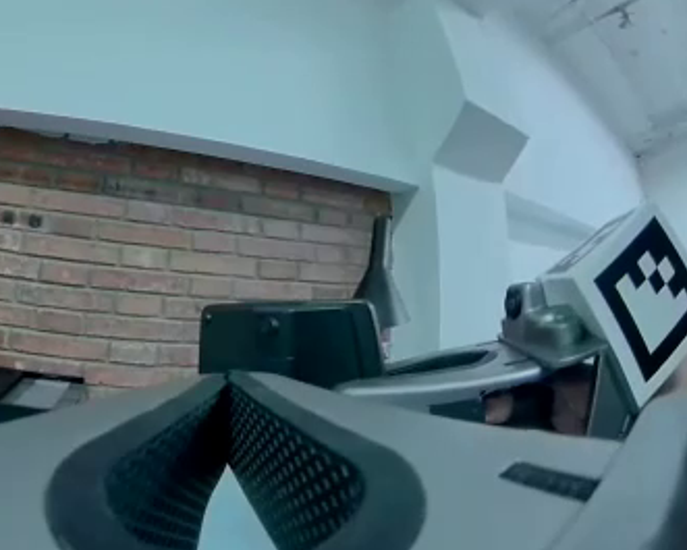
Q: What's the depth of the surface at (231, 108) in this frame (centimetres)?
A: 62.8 centimetres
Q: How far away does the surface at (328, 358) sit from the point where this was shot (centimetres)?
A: 19.5 centimetres
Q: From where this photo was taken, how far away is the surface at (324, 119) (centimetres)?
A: 78.7 centimetres
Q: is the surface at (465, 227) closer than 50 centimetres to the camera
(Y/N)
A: N
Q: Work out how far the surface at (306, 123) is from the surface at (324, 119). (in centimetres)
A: 6.5 centimetres
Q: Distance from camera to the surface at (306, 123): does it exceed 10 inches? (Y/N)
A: Y
